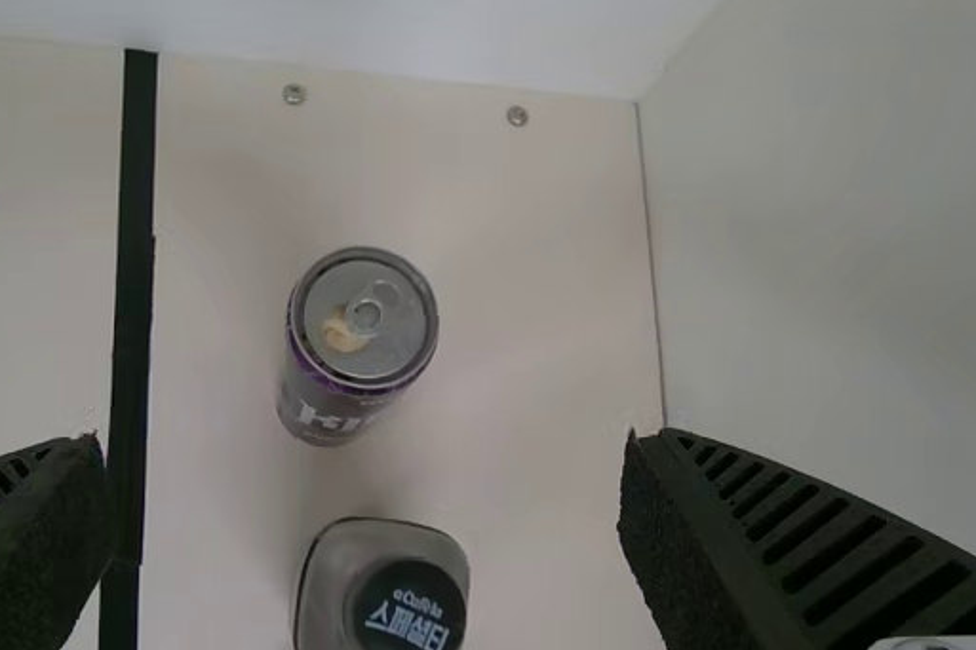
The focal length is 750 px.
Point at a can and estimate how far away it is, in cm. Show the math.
Position in the image: (362, 306)
Endpoints: (287, 340), (431, 357)
Size in pixels = √((431 − 287)² + (357 − 340)²) = 145 px
Physical size ≈ 5.3 cm
Distance from the camera = focal length × physical size / size in pixels = 750 × 5.3 / 145 = 27.4 cm
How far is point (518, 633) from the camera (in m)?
0.42
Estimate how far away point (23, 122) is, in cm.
41.1
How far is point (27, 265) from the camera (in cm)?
39.7
